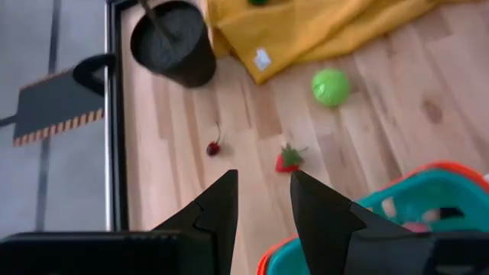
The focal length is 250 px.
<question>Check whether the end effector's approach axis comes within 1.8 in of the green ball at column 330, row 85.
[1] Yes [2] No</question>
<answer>2</answer>
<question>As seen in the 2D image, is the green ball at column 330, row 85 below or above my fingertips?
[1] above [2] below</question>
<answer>1</answer>
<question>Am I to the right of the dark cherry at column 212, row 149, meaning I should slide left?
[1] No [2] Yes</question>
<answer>2</answer>
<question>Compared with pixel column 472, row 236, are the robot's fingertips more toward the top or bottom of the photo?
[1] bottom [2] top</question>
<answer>2</answer>
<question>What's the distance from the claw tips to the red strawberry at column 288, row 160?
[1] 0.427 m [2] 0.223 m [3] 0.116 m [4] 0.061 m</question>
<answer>2</answer>
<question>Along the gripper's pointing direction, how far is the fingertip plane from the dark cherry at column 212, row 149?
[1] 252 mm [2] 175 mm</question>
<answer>1</answer>
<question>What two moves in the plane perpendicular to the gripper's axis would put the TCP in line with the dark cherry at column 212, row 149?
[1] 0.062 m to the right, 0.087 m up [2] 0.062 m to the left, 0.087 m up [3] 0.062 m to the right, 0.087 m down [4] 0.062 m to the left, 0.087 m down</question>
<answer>4</answer>
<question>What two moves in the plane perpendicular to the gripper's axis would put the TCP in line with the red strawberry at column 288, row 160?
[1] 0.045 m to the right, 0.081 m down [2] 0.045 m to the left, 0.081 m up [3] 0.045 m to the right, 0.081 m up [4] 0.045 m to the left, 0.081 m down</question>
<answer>1</answer>
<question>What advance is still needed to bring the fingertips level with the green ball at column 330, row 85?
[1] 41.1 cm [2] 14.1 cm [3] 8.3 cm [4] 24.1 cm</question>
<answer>4</answer>
